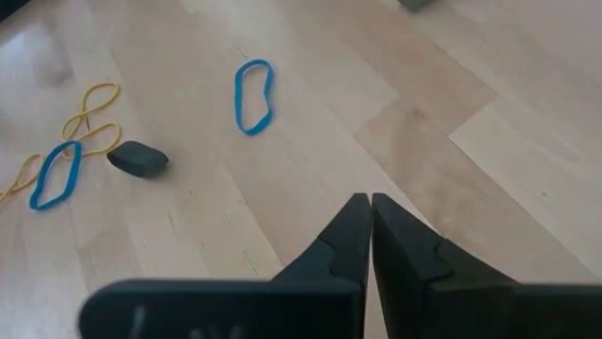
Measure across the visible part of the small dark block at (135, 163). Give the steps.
Real size ≈ 2.7 cm
Edge pixels: (131, 174), (143, 144)
Size in pixels = √((143 - 131)² + (174 - 144)²) = 32 px
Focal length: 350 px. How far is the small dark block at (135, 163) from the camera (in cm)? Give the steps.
Depth = focal length · real size / size in pixels = 350 · 2.7 / 32 = 29.5 cm
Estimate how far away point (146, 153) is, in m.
0.29
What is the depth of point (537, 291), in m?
0.04
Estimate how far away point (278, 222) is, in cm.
24.8
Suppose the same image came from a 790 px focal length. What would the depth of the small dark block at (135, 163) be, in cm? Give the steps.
Depth = focal length · real size / size in pixels = 790 · 2.7 / 32 = 66.7 cm
